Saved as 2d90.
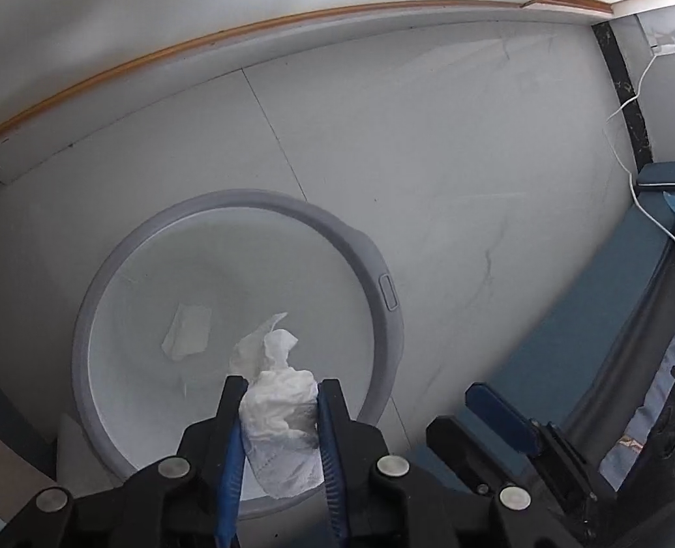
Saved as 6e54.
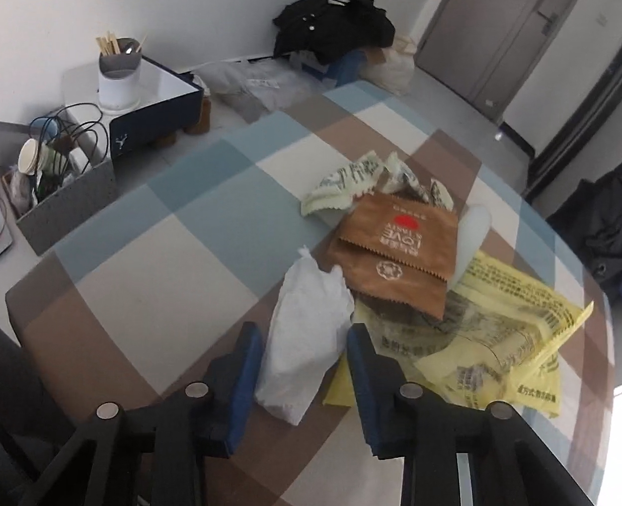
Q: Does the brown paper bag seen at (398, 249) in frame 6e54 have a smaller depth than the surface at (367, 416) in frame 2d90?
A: Yes
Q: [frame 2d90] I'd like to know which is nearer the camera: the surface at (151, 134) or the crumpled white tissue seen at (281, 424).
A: The crumpled white tissue seen at (281, 424)
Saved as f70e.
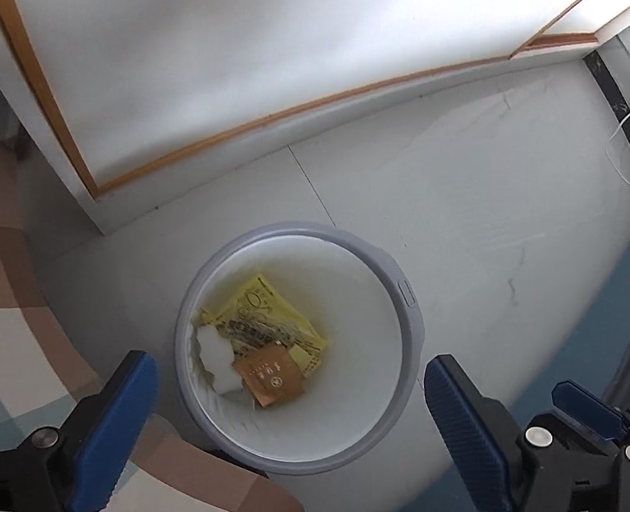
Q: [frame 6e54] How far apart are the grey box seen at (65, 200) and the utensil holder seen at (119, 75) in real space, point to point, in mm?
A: 314 mm
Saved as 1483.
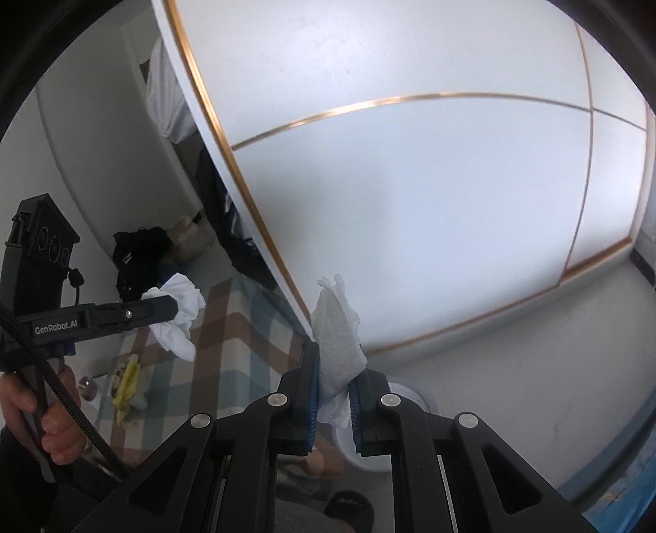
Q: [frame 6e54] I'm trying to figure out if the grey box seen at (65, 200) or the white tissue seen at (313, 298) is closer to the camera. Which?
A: The white tissue
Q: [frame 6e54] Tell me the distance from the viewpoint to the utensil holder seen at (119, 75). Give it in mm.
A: 516 mm
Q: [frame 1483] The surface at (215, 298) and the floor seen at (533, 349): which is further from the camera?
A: The floor seen at (533, 349)
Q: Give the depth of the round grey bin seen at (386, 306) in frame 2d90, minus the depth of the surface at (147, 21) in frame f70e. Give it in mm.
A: 79 mm
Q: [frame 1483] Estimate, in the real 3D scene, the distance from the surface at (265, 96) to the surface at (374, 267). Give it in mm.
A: 340 mm
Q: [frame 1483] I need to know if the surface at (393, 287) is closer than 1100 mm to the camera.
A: Yes
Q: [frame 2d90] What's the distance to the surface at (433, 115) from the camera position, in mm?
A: 580 mm
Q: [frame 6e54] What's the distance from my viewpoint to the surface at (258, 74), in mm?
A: 867 mm
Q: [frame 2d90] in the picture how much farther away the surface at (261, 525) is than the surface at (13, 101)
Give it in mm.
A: 270 mm
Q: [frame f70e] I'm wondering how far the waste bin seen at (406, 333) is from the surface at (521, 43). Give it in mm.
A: 634 mm
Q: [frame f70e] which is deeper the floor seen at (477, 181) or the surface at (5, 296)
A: The floor seen at (477, 181)
